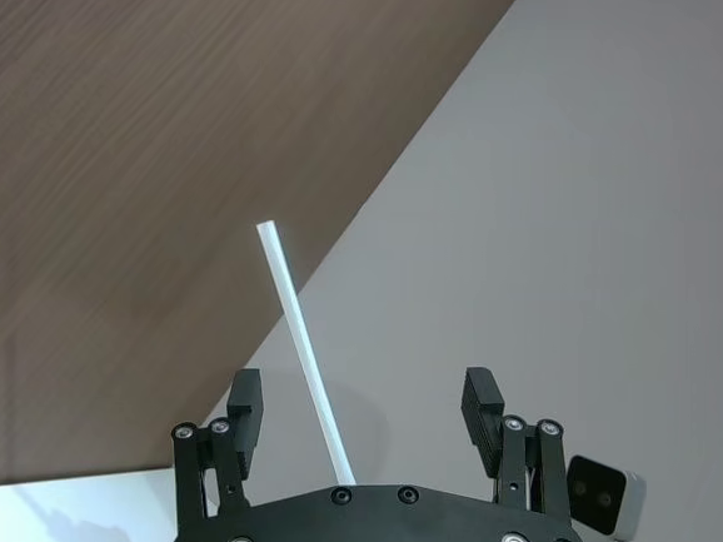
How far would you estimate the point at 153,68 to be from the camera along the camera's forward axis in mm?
343

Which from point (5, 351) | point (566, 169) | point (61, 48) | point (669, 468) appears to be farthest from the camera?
point (566, 169)

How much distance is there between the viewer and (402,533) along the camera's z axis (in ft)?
0.385

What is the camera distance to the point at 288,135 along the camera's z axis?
0.516m

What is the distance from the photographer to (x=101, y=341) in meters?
0.457

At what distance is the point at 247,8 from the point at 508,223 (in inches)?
15.99

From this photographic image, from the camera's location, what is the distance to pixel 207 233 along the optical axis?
49.8 centimetres

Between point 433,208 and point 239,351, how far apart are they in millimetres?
341

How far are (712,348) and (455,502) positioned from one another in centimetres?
51.9

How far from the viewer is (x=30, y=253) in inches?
13.37

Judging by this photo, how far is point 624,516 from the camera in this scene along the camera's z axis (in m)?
0.295

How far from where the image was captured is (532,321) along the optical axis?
601 millimetres

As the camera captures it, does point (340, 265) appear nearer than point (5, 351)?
No

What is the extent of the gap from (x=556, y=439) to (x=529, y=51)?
64.6 cm

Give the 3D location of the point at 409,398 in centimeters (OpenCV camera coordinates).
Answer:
(6.3, 16.8, 64.9)

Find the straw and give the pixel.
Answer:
(303, 344)

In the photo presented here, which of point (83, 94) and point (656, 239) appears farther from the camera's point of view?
point (656, 239)

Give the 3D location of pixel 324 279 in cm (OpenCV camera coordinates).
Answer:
(-5.5, 1.3, 73.2)
